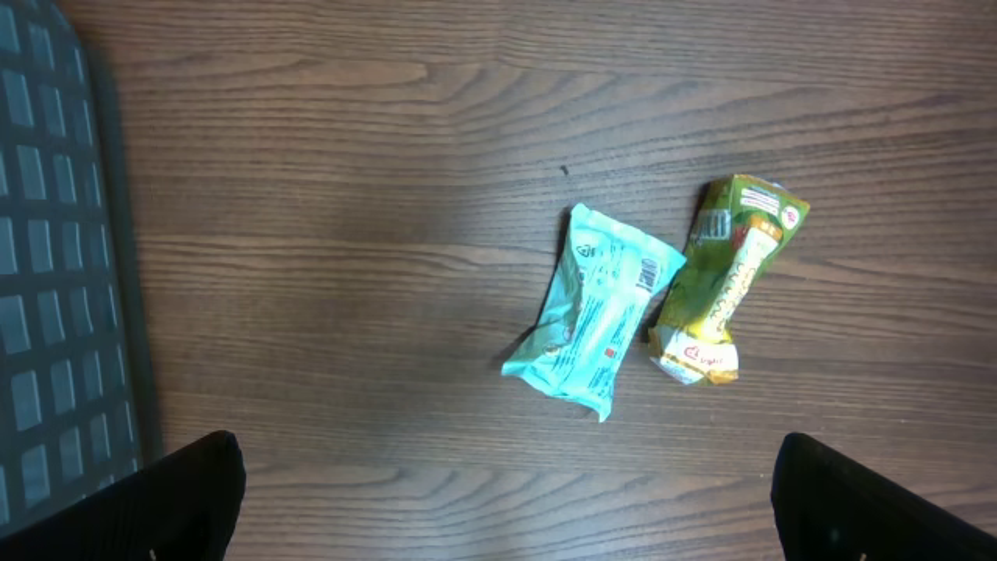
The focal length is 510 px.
If we only count the gripper's forward direction, how far is the barcode at (648, 265) from the fingertips, in millimeters? Use a full sentence.
Projected onto the approach axis, the distance from the fingertips to the barcode at (648, 265) comes to 231 mm.
Align with the barcode at (648, 265): left or right? Use a full sentence.
With respect to the fingers, the barcode at (648, 265) is located on the right.
